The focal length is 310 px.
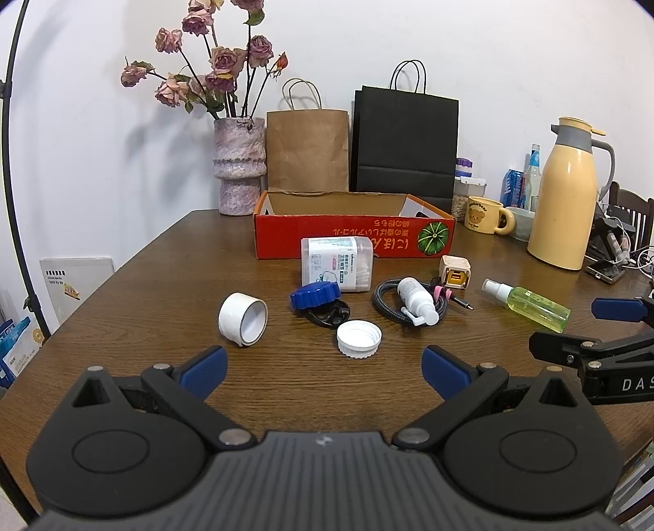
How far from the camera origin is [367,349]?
26.4 centimetres

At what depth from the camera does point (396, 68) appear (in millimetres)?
690

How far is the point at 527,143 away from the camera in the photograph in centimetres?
78.7

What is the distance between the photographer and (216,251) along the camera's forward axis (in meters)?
0.50

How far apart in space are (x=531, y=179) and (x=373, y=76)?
59.0 cm

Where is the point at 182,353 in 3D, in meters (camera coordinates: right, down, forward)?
(-0.136, 0.077, 0.260)

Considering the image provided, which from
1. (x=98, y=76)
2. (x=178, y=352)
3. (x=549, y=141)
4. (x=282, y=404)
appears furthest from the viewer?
(x=549, y=141)

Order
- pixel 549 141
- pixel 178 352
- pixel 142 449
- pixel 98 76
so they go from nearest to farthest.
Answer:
pixel 142 449 → pixel 178 352 → pixel 98 76 → pixel 549 141

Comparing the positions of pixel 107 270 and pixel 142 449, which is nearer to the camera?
pixel 142 449

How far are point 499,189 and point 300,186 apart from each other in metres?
0.64

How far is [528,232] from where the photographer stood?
2.081ft

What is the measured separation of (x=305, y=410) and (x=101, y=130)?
1.00m

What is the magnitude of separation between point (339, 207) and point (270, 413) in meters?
0.55

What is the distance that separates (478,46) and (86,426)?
1087 mm

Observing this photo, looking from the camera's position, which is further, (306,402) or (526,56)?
(526,56)

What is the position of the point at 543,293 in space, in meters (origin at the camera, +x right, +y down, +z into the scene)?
(0.346, 0.034, 0.395)

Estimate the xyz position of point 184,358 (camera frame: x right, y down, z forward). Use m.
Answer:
(-0.131, 0.080, 0.255)

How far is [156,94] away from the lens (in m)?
0.49

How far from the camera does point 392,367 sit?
0.847ft

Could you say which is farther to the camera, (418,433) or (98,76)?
(98,76)

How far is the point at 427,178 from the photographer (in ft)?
2.34

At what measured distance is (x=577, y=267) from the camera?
0.49m

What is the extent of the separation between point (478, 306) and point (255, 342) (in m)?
0.28
